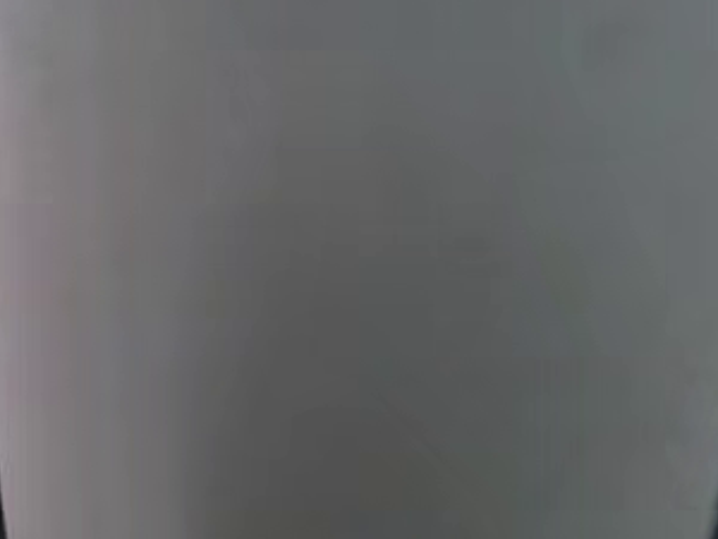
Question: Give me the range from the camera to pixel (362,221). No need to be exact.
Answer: 5 cm

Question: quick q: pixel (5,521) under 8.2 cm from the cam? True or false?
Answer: True

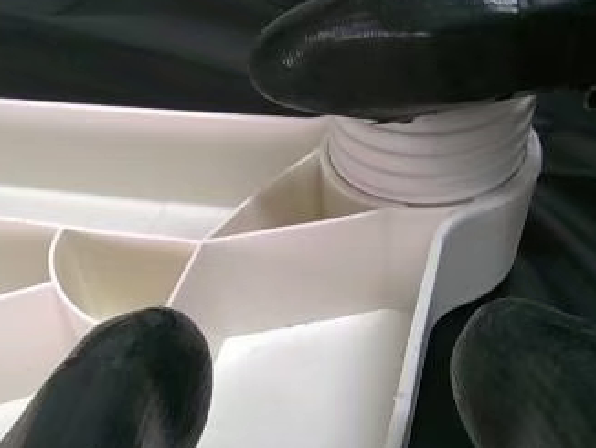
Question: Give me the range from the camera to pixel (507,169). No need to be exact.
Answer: 18 cm

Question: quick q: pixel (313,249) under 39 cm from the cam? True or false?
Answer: True

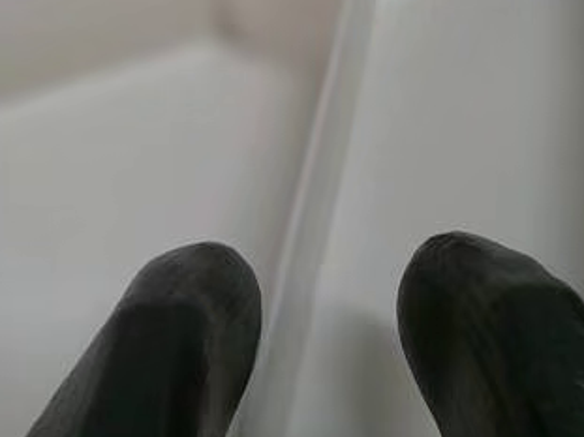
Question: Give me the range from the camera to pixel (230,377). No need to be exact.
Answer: 8 cm

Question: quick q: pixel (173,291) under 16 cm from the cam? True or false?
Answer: True

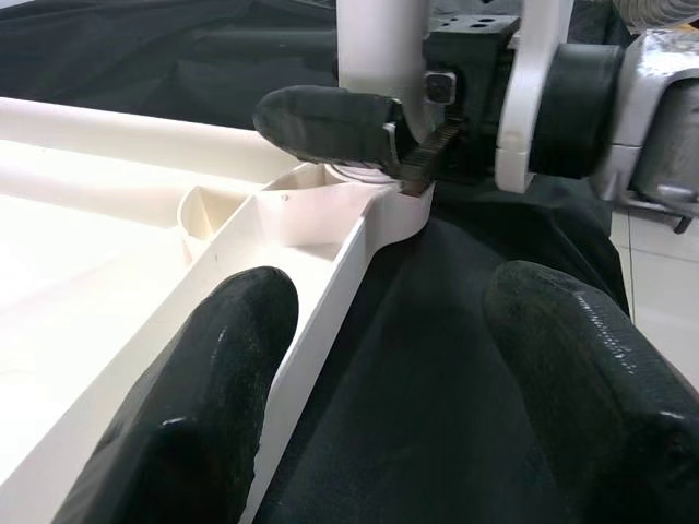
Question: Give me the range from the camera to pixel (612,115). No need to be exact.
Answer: 14 cm

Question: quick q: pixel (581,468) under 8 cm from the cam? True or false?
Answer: True

